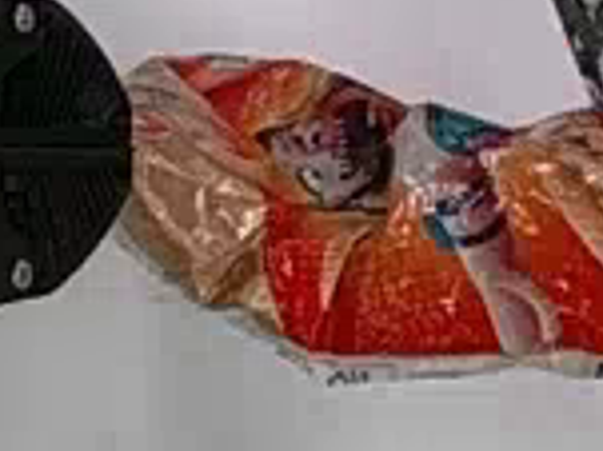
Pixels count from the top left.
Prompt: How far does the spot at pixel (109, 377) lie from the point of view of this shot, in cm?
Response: 33.2cm

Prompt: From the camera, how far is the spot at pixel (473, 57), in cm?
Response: 47.7cm

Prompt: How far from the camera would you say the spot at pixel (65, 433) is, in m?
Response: 0.319m

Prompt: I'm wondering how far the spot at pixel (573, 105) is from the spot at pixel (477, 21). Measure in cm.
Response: 8.0cm

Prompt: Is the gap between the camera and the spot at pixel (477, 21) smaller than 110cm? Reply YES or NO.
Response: YES

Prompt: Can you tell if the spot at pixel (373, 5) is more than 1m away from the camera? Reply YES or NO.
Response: NO

